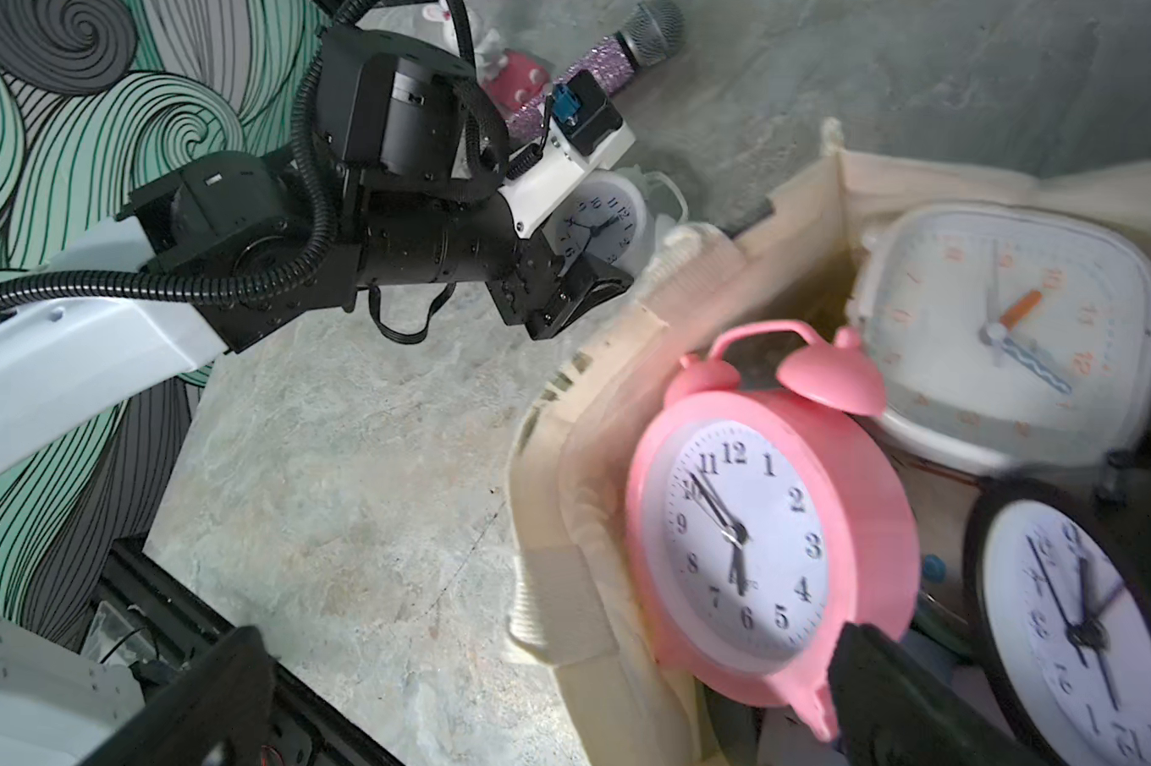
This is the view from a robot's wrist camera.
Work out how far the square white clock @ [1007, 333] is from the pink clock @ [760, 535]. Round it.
approx 11 cm

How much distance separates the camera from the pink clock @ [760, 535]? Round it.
21 cm, roughly.

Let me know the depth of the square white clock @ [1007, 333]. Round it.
I'd say 20 cm.

